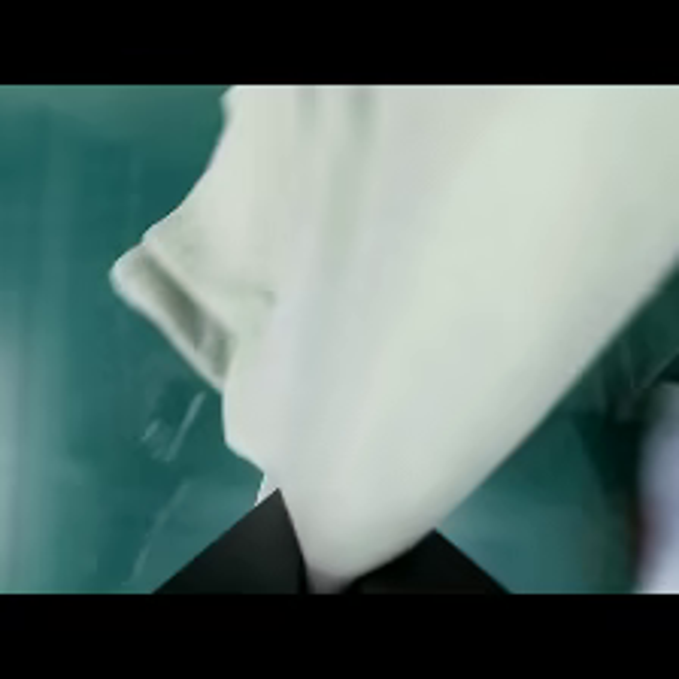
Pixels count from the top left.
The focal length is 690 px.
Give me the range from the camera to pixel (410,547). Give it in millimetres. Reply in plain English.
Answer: The distance between the lens and pixel (410,547) is 119 millimetres.
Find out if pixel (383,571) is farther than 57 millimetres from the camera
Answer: Yes
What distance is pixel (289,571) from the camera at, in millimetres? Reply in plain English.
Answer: The distance from the camera to pixel (289,571) is 118 millimetres.
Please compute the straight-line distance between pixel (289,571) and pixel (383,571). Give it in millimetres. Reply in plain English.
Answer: Pixel (289,571) and pixel (383,571) sit about 16 millimetres from each other.
